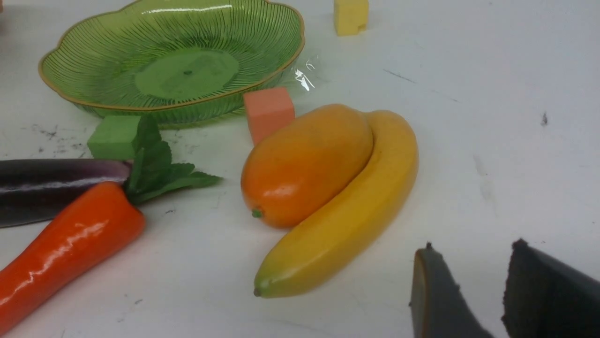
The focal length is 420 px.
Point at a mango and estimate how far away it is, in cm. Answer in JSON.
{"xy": [304, 164], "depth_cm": 25.0}
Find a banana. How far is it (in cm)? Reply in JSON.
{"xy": [347, 211], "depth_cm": 24.4}
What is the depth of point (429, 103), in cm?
37.7
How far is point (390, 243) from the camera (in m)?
0.267
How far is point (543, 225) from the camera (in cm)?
27.0
